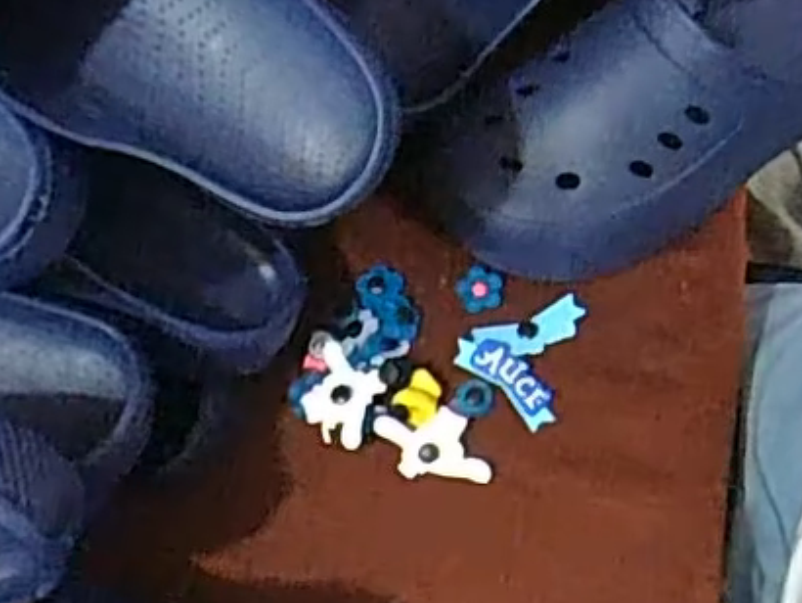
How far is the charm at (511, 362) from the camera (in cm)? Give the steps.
Edges: (570, 293), (529, 432)
Real size ≈ 7.8 cm
Apparent size = √((570 - 529)² + (432 - 293)²) = 145 px
Focal length ≈ 1100 px
Depth = focal length × real size / apparent size = 1100 × 7.8 / 145 = 59.2 cm
